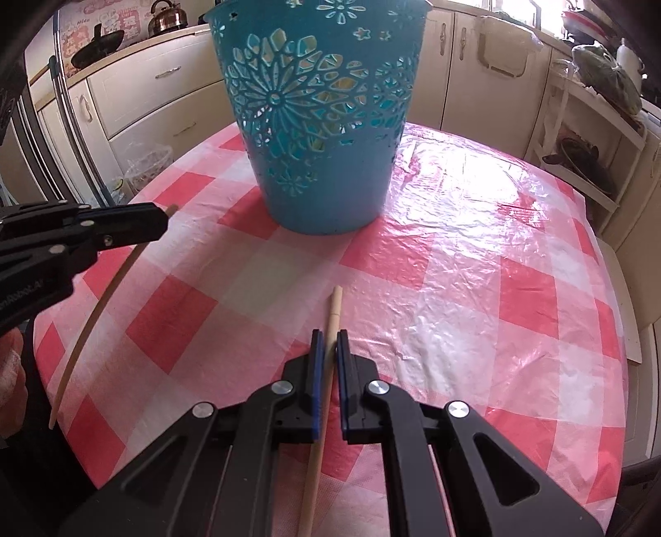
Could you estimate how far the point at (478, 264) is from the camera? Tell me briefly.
Somewhere near 0.158 metres.
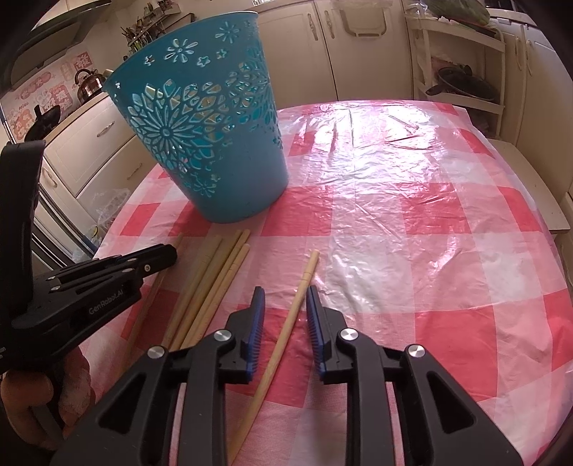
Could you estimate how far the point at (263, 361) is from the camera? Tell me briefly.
Somewhere near 0.111 metres.
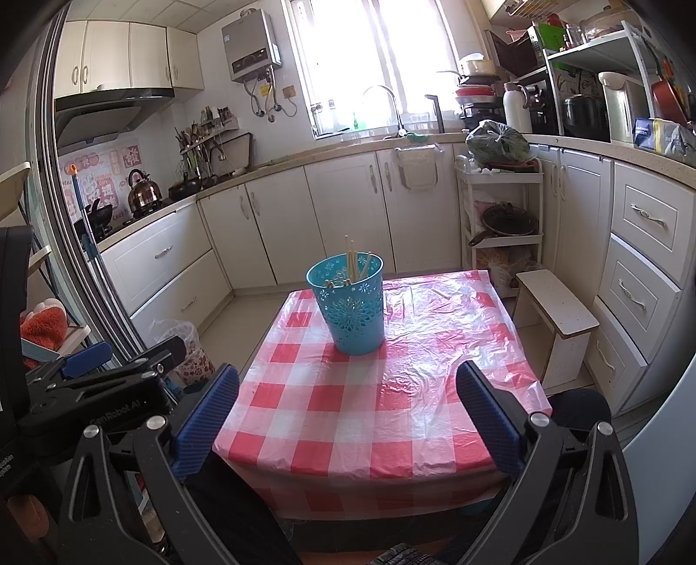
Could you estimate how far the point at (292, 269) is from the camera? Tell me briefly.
Somewhere near 1.591 metres.
